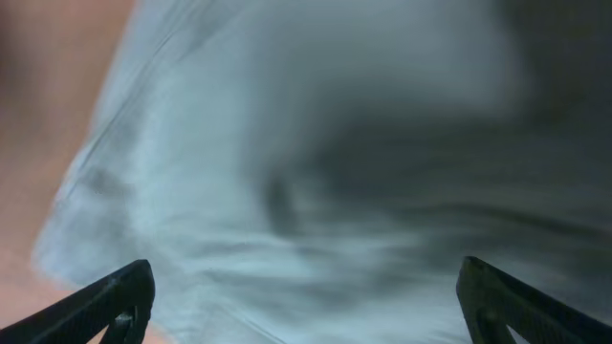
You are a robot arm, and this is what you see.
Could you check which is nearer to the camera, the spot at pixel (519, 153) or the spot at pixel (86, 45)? The spot at pixel (519, 153)
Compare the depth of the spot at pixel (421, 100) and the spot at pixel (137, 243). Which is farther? The spot at pixel (137, 243)
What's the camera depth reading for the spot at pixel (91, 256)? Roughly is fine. 20cm
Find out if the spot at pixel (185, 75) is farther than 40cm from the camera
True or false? False
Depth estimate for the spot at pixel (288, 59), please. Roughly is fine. 16cm
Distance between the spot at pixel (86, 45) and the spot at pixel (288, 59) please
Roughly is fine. 14cm
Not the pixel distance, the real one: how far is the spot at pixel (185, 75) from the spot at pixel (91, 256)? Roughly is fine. 13cm
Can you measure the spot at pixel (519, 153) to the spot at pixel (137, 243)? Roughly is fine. 21cm
